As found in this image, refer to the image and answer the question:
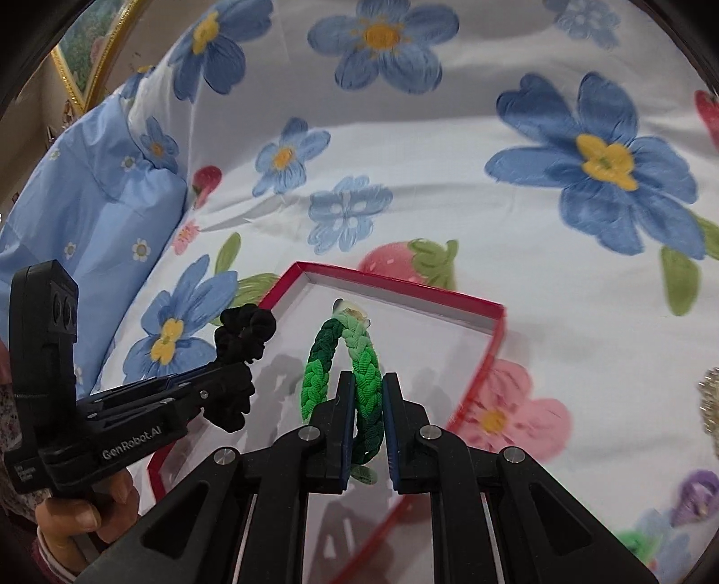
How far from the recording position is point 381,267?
0.237 m

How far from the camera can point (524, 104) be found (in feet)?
0.706

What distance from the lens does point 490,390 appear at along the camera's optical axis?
0.149 m

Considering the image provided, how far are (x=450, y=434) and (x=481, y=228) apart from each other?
0.591 feet

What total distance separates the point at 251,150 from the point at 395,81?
27.4 cm

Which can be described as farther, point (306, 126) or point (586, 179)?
point (306, 126)

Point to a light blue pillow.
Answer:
[90, 201]

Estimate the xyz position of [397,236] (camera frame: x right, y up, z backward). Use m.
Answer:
(0.029, 0.065, -0.246)

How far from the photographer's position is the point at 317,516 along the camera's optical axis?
136 millimetres

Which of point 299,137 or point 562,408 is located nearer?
point 562,408

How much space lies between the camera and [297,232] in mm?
329

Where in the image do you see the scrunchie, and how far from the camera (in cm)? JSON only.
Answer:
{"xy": [242, 332], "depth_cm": 17.8}

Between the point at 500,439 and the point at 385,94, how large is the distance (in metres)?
0.368

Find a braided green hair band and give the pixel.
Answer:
(344, 359)

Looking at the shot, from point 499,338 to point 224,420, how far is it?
18.7cm

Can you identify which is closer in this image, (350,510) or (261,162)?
(350,510)

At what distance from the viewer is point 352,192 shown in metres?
0.296

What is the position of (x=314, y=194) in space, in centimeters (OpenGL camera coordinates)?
(-6.4, 14.2, -32.2)

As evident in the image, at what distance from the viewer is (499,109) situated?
23.3cm

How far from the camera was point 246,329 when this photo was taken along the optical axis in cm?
17.8

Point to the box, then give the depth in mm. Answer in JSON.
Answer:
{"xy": [404, 287], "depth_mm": 198}
